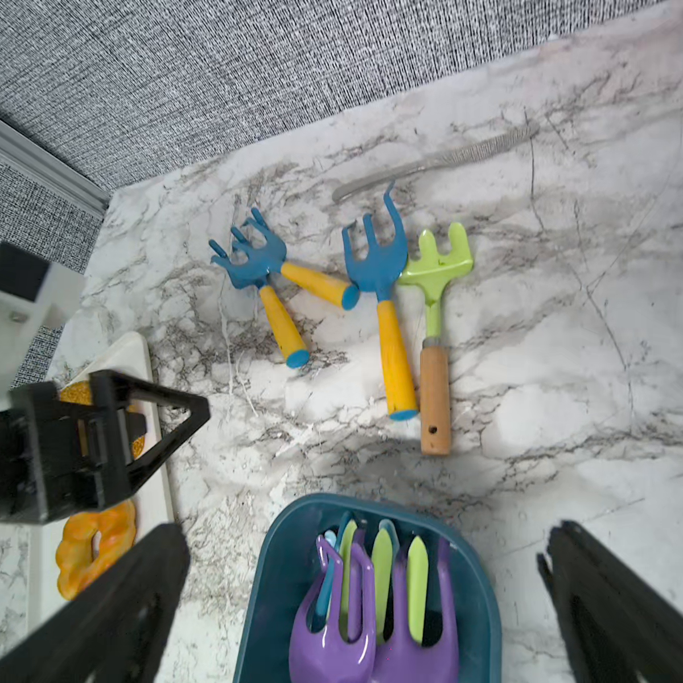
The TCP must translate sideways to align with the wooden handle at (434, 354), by 0.055 m right.
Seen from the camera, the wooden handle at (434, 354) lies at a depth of 0.319 m.
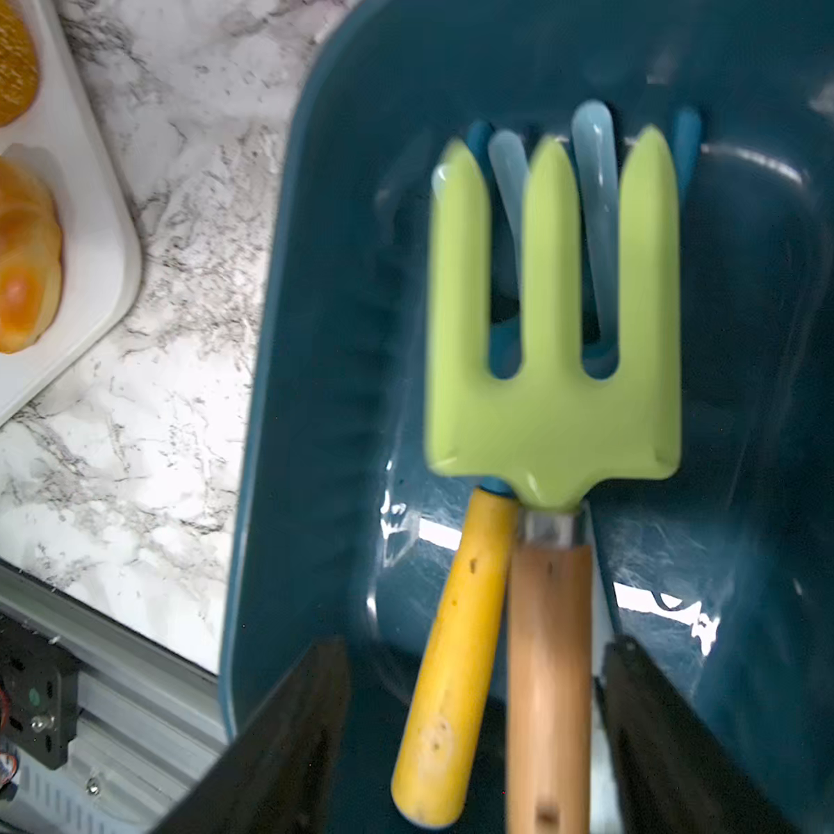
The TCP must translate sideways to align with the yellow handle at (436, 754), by 0.012 m left.
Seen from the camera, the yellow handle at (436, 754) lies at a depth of 0.141 m.
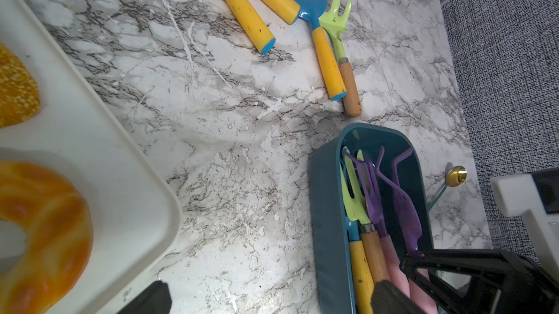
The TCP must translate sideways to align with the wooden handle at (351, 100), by 0.126 m right.
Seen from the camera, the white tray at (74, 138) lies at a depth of 0.171 m.
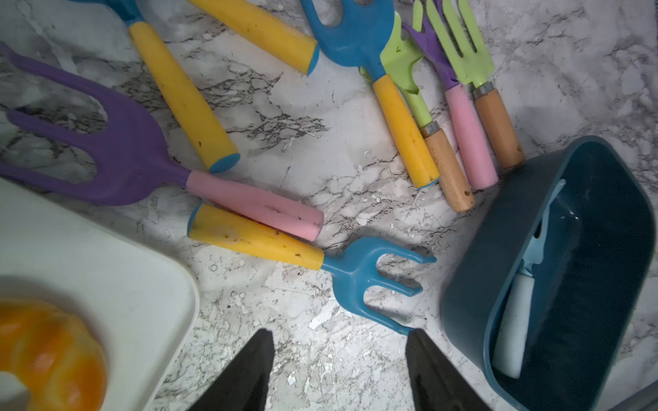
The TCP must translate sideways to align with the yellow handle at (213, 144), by 0.086 m left.
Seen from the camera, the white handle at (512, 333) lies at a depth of 0.242 m.
